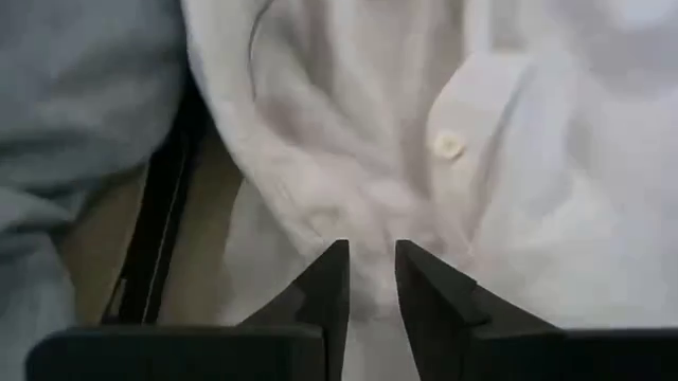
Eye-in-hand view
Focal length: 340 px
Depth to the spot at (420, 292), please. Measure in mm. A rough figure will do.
about 80 mm

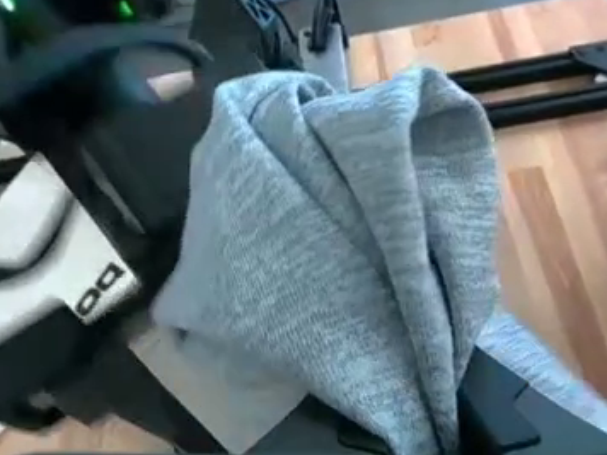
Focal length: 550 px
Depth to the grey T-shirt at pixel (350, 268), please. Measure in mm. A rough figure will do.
about 84 mm

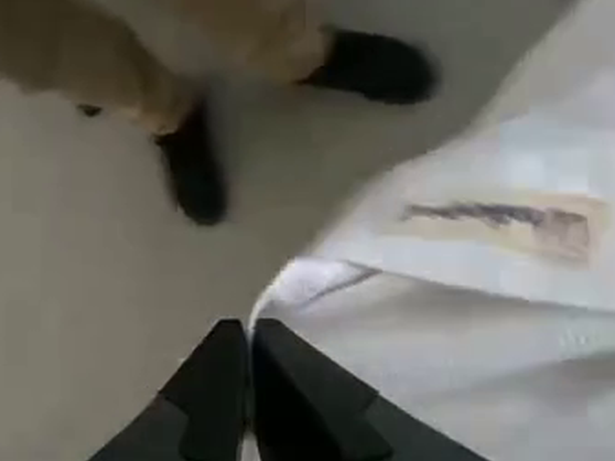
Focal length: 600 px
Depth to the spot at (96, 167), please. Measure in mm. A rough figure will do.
about 1031 mm

